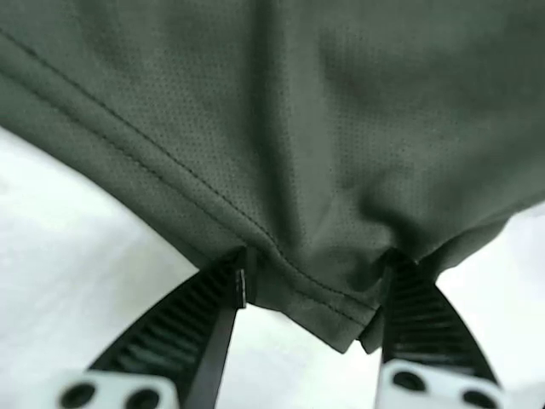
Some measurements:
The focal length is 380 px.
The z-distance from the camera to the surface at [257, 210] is 4.9 inches.
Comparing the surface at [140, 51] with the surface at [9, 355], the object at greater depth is the surface at [9, 355].
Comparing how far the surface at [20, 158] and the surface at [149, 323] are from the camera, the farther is the surface at [20, 158].
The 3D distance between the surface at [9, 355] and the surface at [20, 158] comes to 3.2 inches.
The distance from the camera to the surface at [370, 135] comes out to 4.6 inches.
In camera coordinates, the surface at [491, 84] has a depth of 4.5 inches.
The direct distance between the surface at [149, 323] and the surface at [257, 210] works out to 1.9 inches.
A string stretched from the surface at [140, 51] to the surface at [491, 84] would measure 4.0 inches.
